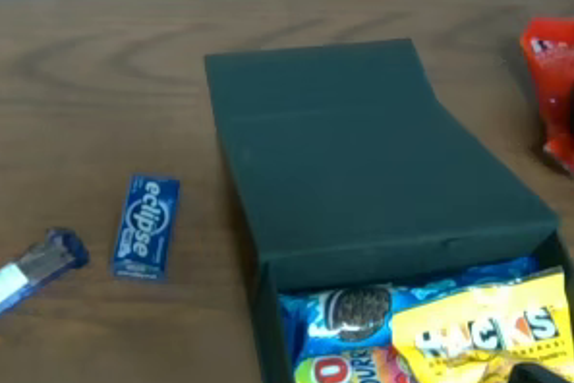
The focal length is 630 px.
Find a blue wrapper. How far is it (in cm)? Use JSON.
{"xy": [149, 209], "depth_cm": 46.6}
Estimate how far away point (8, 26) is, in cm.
59.2
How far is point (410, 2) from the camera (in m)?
0.629
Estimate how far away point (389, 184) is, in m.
0.445
